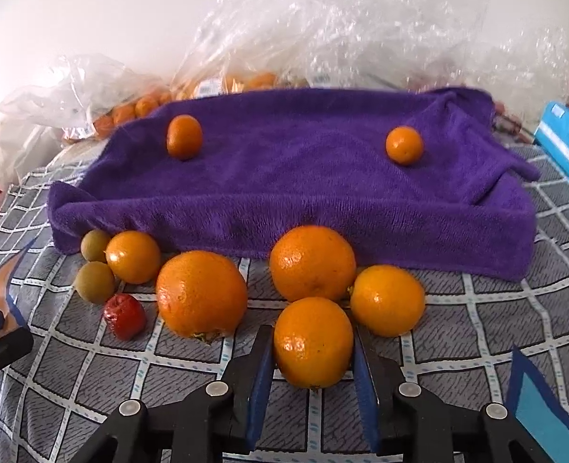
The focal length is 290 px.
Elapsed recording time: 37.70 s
(1) Estimate the camera's range to the spot at <125, 310>.
Solution: 5.1 inches
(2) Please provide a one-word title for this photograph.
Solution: Fruit
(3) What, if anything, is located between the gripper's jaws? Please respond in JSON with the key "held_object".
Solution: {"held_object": "orange citrus fruit"}
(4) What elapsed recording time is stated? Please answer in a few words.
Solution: 37.70 seconds
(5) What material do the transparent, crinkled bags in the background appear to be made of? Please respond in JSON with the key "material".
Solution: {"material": "plastic"}
